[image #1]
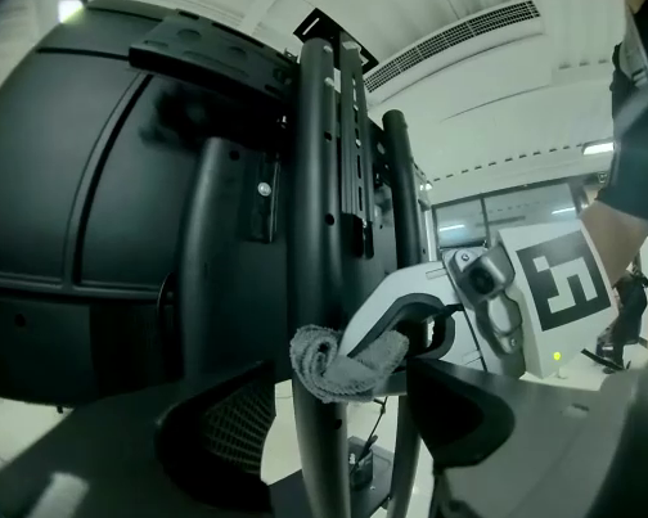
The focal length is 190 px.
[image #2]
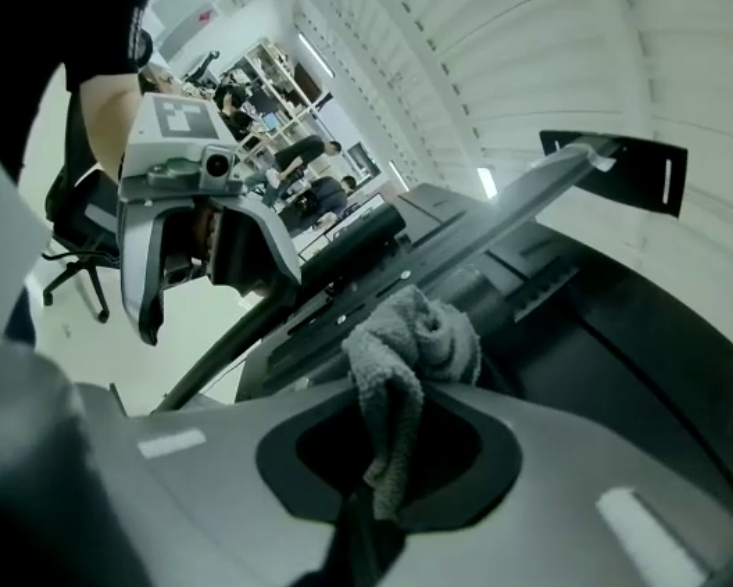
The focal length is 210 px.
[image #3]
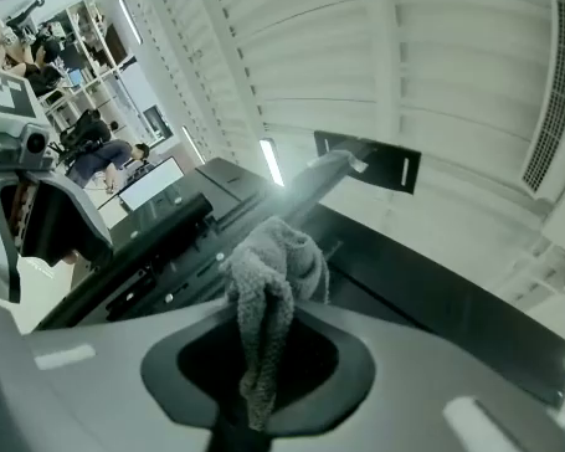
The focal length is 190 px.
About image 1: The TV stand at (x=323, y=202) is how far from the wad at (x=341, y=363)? 129 millimetres.
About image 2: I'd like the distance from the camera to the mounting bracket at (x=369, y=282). 268 millimetres.
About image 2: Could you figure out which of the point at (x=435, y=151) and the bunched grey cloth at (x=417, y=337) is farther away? The point at (x=435, y=151).
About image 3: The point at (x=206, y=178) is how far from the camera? 621 millimetres.
